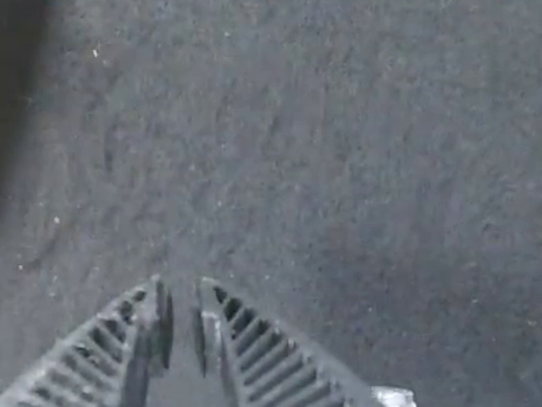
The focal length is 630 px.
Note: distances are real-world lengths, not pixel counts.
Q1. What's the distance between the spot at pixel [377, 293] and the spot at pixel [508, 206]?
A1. 4.5 cm

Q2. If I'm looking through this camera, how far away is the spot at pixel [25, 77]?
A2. 19.7 cm

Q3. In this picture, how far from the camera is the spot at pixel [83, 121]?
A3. 19.3 cm

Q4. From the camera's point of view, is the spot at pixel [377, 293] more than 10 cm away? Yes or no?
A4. Yes

